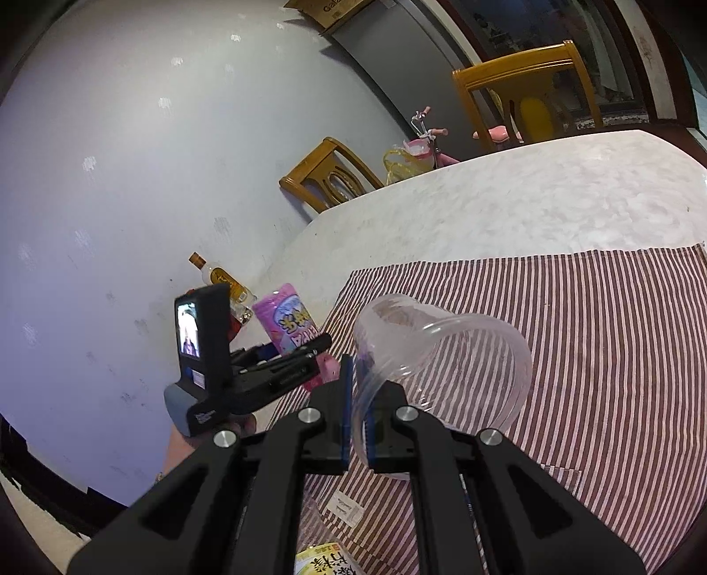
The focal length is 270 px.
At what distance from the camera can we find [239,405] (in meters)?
0.175

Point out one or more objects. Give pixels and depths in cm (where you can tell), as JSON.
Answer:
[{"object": "plastic cup", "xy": [442, 367]}, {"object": "pink bottle", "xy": [290, 327], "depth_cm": 27.8}, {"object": "striped cloth", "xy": [597, 332]}]

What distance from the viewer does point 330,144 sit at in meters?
1.154

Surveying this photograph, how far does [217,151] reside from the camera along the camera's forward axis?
2.718ft

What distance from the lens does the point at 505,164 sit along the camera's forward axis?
448 mm

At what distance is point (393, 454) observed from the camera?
66 millimetres

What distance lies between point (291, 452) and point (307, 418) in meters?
0.016

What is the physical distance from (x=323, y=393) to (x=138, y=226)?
3.034ft

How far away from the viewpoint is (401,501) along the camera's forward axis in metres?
0.205

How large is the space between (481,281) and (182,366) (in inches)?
13.85

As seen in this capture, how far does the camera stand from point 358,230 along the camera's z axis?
0.666 metres

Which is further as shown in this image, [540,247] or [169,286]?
[169,286]

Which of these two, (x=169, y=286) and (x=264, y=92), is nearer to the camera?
(x=169, y=286)

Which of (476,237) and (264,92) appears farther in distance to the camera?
(264,92)

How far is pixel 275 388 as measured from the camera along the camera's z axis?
7.75 inches

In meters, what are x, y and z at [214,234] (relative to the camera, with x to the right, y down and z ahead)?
(-0.502, -0.200, 0.840)

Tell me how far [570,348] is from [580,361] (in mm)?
19

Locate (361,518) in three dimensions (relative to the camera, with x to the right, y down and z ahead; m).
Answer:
(0.004, 0.238, 0.211)
